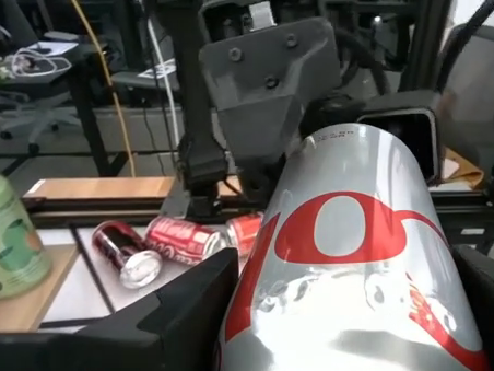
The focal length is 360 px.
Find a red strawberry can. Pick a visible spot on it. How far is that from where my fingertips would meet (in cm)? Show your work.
Where the fingertips would meet: at (332, 262), depth: about 11.0 cm
Red strawberry can: at (185, 241), depth: about 55.5 cm
Ahead = object depth - fingertip depth = 55.5 - 11.0 = 44.5 cm
Right of the fingertips: about -18.9 cm
Down from the fingertips: about 4.5 cm
Distance = sqrt(ahead^2 + right^2 + down^2) = sqrt(44.5^2 + (-18.9)^2 + 4.5^2) = 48.6 cm
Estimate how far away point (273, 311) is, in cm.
7.4
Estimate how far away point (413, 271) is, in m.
0.080
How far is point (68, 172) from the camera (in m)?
2.287
